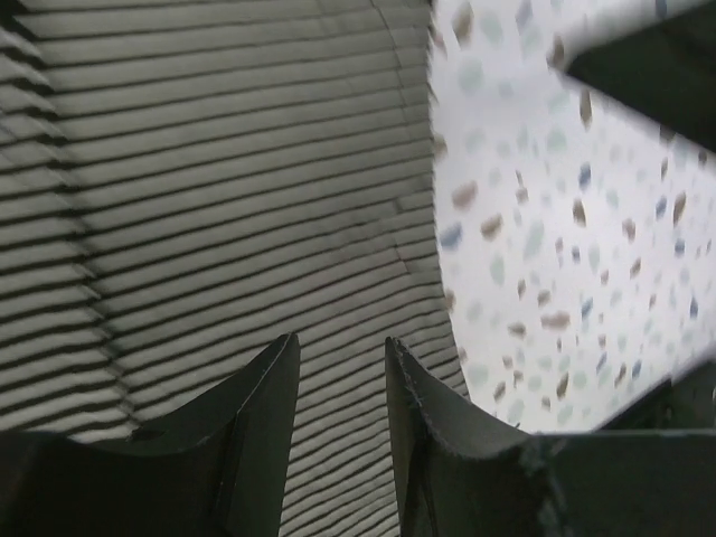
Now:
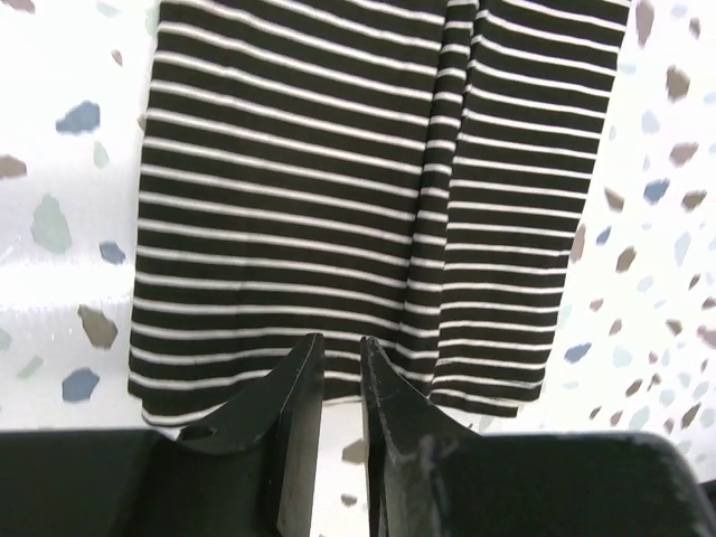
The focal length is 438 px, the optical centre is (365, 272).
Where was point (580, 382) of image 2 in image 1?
hidden
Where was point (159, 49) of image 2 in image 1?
out of view
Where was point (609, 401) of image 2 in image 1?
hidden
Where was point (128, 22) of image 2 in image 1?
out of view
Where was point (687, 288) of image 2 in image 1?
[517, 295]
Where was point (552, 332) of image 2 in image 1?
hidden
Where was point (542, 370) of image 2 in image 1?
hidden
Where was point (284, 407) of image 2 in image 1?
on the gripper
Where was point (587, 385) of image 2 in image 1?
hidden
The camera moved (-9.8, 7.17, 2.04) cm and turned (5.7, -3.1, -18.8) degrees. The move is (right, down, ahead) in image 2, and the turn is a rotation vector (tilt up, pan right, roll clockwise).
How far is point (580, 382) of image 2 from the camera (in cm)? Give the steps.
Same point in image 1: hidden, so can't triangulate
Depth ≈ 26.4 cm
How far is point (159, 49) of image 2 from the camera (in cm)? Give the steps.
Same point in image 1: out of view, so can't triangulate
Depth ≈ 15.4 cm
